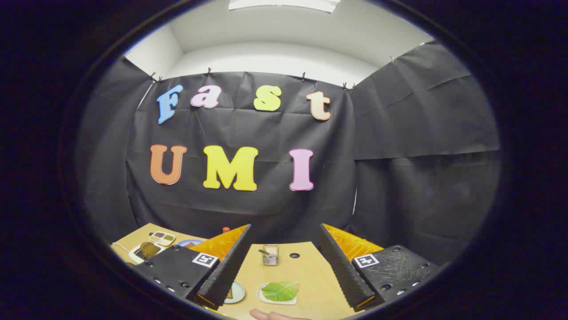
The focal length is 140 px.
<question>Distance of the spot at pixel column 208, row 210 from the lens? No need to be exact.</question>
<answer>30 inches</answer>
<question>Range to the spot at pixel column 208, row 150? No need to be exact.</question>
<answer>32 inches</answer>
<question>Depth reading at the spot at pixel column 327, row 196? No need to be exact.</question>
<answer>37 inches</answer>
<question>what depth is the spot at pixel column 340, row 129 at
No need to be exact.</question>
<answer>39 inches</answer>
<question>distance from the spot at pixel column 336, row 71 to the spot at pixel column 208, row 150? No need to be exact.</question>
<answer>52 inches</answer>
